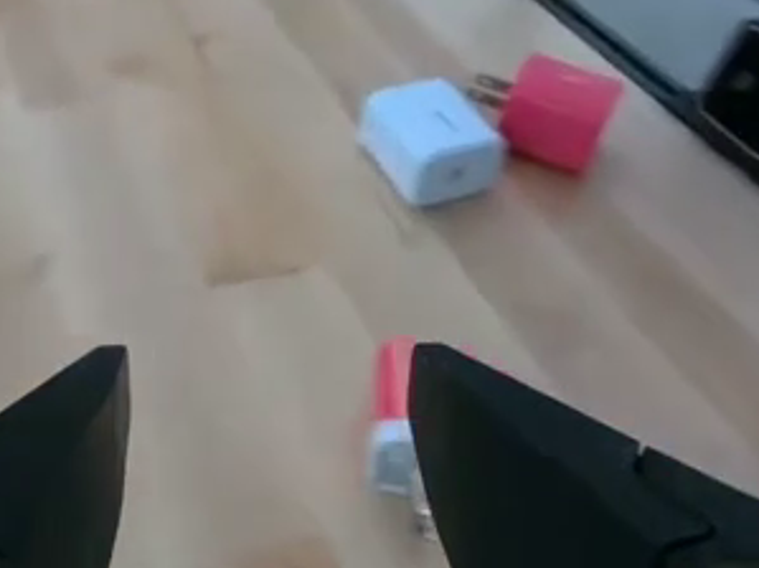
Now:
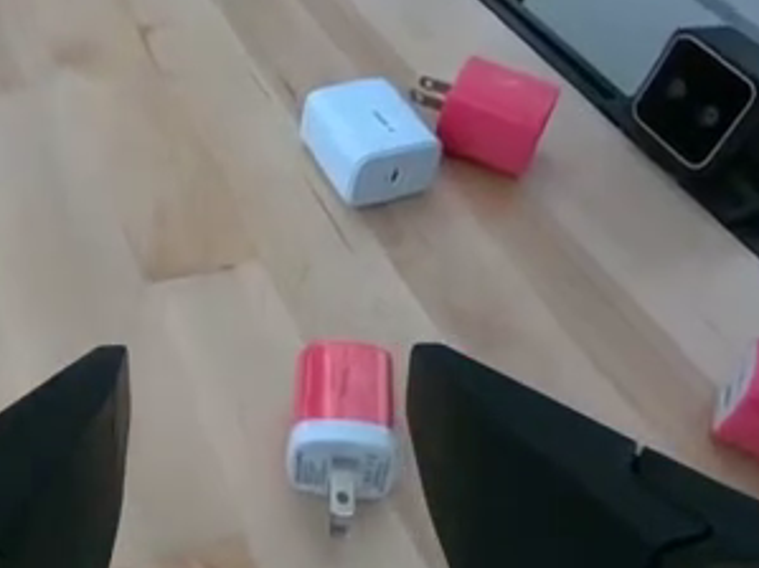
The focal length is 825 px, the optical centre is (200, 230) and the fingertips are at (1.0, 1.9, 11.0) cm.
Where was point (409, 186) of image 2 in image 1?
[473, 185]
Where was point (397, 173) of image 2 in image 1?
[460, 172]
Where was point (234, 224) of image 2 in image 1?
[297, 227]
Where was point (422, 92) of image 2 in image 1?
[481, 90]
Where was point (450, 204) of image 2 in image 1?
[514, 202]
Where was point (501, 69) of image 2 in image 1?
[561, 65]
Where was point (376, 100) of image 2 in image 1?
[438, 100]
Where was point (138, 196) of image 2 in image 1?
[199, 202]
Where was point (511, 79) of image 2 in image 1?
[572, 76]
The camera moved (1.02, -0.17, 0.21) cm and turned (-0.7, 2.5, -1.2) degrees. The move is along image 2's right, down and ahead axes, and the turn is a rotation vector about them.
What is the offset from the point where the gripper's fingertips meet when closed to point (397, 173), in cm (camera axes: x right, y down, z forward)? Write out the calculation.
Same point in image 1: (460, 172)
Lens distortion: small
Without the rotation = (460, 172) rotated by (0.7, -2.5, 1.2) degrees = (422, 168)
Disparity in x = 422 - 397 = 25 px
Pixels from centre = 422 - 200 = 222 px
Depth = (focal length * move right - pixels from centre * move ahead) / disparity = (825 * 1.02 - 222 * 0.21) / 25 = (841.5 - 46.62) / 25 = 794.88 / 25 = 31.8 cm
Right of the camera = (x - centre x) * depth / focal length = (397 - 200) * 31.8 / 825 = 7.6 cm
Down from the camera = (y - centre y) * depth / focal length = (173 - 230) * 31.8 / 825 = -2.2 cm
From the fingertips = (right, down, depth) - fingertips = (7.6, -2.2, 31.8) - (1.0, 1.9, 11.0) = (6.6, -4.1, 20.8) cm
Between the fingers? no
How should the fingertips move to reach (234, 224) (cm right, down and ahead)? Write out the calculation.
Same point in image 1: (297, 227)
Lens distortion: small
Without the rotation = (297, 227) rotated by (0.7, -2.5, 1.2) degrees = (261, 219)
Disparity in x = 261 - 234 = 27 px
Pixels from centre = 261 - 200 = 61 px
Depth = (focal length * move right - pixels from centre * move ahead) / disparity = (825 * 1.02 - 61 * 0.21) / 27 = (841.5 - 12.81) / 27 = 828.69 / 27 = 30.7 cm
Right of the camera = (x - centre x) * depth / focal length = (234 - 200) * 30.7 / 825 = 1.3 cm
Down from the camera = (y - centre y) * depth / focal length = (224 - 230) * 30.7 / 825 = -0.2 cm
From the fingertips = (right, down, depth) - fingertips = (1.3, -0.2, 30.7) - (1.0, 1.9, 11.0) = (0.3, -2.1, 19.7) cm
Between the fingers? no
